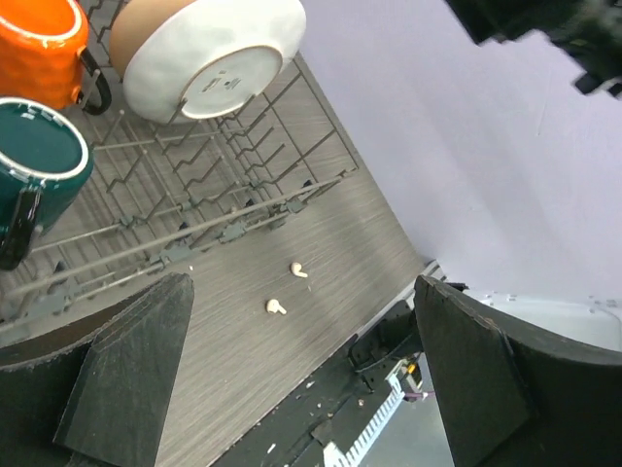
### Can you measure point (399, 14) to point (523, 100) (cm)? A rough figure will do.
30 centimeters

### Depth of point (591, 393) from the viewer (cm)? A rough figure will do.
6 centimeters

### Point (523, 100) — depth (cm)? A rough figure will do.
69 centimeters

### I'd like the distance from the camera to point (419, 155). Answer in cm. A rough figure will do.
82 centimeters

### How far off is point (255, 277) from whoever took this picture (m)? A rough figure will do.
0.51 meters

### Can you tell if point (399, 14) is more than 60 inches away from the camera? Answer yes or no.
no

